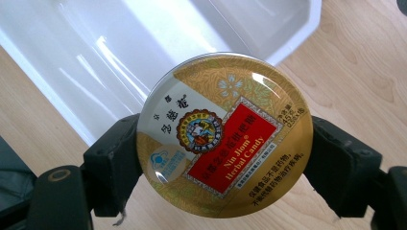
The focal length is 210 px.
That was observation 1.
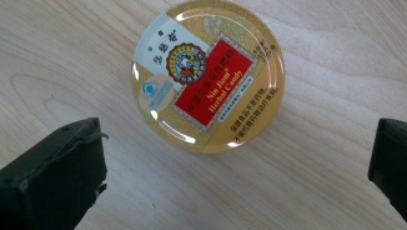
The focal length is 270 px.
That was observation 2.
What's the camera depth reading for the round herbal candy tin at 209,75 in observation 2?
4.8 in.

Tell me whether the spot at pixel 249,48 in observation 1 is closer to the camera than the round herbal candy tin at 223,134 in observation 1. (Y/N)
N.

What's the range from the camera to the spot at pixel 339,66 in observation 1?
10.2 in.

